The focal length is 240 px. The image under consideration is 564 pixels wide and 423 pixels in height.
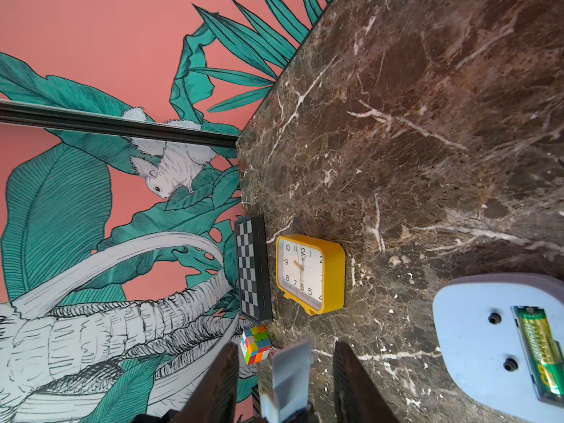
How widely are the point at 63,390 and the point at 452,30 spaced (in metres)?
0.856

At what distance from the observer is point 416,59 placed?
0.263 meters

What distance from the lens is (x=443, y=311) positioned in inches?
8.07

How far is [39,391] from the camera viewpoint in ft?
1.569

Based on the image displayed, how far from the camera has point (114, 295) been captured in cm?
57.1

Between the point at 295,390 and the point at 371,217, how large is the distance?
251mm

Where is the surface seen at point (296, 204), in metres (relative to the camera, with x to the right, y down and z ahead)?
(0.028, -0.013, 0.472)

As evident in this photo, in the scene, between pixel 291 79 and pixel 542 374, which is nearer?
pixel 542 374

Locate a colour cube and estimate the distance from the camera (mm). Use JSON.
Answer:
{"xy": [256, 344], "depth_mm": 565}

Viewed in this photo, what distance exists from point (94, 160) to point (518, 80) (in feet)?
2.630

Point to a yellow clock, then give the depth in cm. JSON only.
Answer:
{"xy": [310, 272], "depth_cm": 38.9}

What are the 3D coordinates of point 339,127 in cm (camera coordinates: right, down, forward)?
(8.8, -11.9, 36.5)

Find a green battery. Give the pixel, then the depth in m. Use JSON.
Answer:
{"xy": [542, 355], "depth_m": 0.154}

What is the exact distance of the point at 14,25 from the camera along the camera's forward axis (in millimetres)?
396

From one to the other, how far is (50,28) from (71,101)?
0.202m

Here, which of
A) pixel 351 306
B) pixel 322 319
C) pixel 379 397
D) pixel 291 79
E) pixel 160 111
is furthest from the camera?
pixel 160 111

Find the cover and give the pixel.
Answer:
(291, 377)

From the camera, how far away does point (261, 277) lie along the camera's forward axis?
56.6cm

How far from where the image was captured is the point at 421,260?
260 millimetres

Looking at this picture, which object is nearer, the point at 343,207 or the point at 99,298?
the point at 343,207

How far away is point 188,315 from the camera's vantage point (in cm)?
63.8
